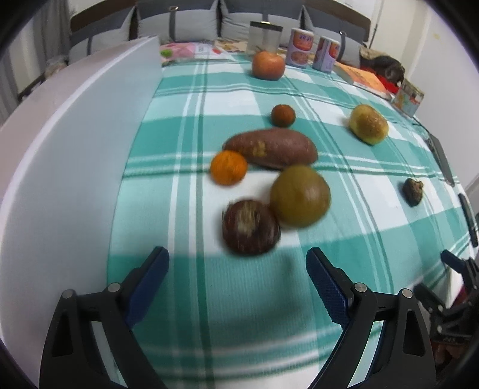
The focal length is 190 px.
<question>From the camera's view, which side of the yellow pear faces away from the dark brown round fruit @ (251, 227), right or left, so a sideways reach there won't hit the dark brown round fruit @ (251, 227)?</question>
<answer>Right</answer>
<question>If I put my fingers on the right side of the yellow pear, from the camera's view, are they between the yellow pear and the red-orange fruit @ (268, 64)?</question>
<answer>No</answer>
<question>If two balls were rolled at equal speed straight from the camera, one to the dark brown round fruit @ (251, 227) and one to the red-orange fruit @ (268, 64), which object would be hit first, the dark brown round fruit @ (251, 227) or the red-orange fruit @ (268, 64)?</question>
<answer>The dark brown round fruit</answer>
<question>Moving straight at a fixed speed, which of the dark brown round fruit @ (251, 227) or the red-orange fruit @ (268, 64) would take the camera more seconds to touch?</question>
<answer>The red-orange fruit</answer>
